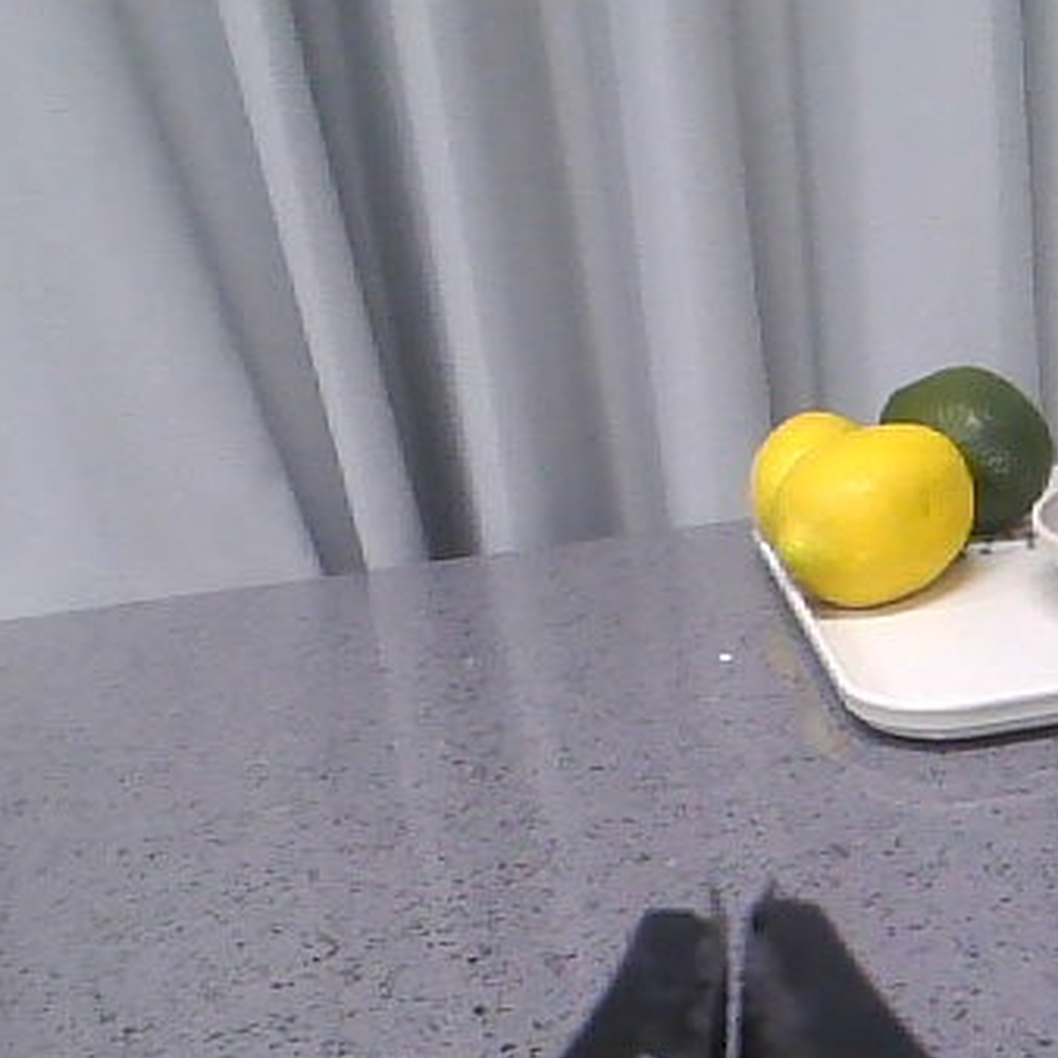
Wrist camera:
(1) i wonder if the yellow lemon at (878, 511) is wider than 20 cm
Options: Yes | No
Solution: No
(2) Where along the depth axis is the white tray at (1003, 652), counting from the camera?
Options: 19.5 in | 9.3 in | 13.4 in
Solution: 19.5 in
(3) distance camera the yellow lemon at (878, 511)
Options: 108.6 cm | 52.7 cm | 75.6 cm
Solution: 52.7 cm
